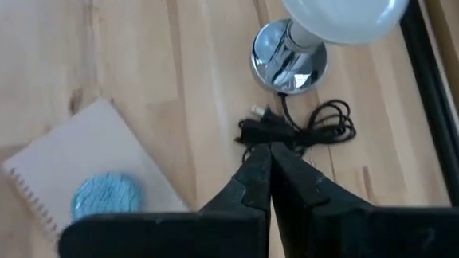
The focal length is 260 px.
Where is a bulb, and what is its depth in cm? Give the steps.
Position in the image: (345, 4)
Endpoints: (286, 7), (405, 7)
Size in the image = 405 - 286 = 119 px
Real size ~ 8.1 cm
Distance = focal length * real size / size in the image = 260 * 8.1 / 119 = 17.7 cm
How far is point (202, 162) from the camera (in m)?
0.304
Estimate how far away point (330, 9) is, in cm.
16.6
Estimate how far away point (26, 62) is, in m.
0.308
